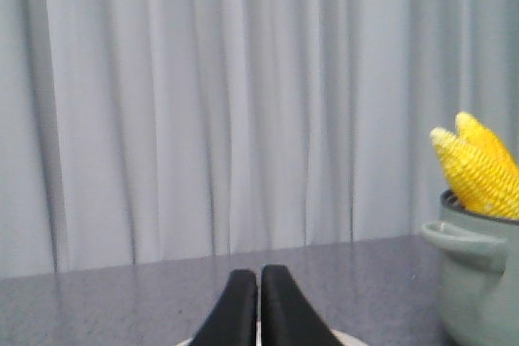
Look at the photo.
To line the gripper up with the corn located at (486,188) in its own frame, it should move 19.2 cm right and 8.2 cm down.
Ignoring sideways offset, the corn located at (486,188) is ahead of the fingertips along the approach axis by 25.9 cm.
